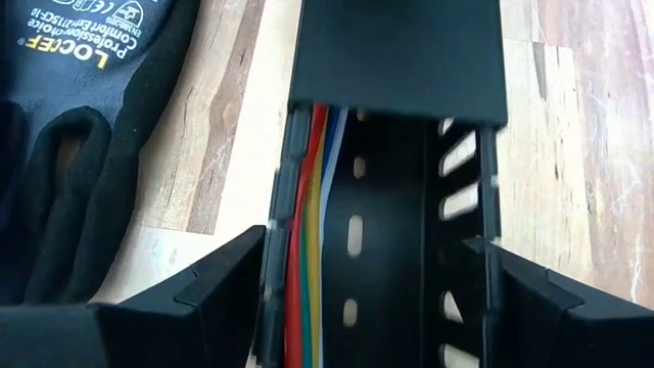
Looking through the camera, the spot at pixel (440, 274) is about 10 cm away.
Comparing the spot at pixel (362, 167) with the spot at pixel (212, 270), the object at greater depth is the spot at pixel (362, 167).
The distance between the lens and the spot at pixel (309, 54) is 8 cm.
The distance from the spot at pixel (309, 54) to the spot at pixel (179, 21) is 7 cm.
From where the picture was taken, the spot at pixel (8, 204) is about 10 cm away.
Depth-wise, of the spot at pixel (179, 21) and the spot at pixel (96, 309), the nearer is the spot at pixel (96, 309).
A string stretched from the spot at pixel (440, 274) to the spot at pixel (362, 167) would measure 4 cm.
